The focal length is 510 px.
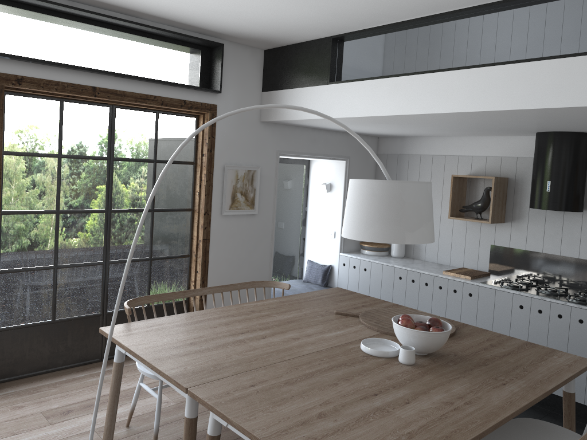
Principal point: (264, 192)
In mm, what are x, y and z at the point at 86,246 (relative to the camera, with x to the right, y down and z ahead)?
(-1433, 435, 4094)

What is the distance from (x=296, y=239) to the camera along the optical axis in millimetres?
6281

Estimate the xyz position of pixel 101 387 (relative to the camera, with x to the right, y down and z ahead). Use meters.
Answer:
(-0.82, 0.98, 2.55)

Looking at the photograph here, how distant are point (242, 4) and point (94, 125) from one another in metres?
1.52

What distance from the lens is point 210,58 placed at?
4.69 m

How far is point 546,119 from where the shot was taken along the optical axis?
3531 millimetres

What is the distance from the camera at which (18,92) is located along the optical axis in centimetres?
367

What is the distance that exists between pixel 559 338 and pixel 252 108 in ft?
11.1

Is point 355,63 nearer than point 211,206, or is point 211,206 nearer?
point 355,63

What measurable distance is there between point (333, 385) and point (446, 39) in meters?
2.52

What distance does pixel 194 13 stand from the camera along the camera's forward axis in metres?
3.86

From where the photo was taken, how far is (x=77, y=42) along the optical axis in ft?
12.8

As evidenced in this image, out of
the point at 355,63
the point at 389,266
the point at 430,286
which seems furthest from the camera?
the point at 389,266

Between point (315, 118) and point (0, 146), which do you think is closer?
point (0, 146)

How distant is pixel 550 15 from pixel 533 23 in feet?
0.33

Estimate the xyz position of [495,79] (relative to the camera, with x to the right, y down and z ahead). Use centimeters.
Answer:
(147, -72, 322)

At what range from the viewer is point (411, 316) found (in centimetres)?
291

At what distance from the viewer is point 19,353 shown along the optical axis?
3.82m

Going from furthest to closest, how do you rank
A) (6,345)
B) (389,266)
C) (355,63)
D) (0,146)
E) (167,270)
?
1. (389,266)
2. (167,270)
3. (355,63)
4. (6,345)
5. (0,146)

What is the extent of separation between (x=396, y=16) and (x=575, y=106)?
54.0 inches

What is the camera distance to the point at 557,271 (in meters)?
4.68

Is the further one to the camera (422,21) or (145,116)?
(145,116)

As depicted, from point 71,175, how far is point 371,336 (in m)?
2.56
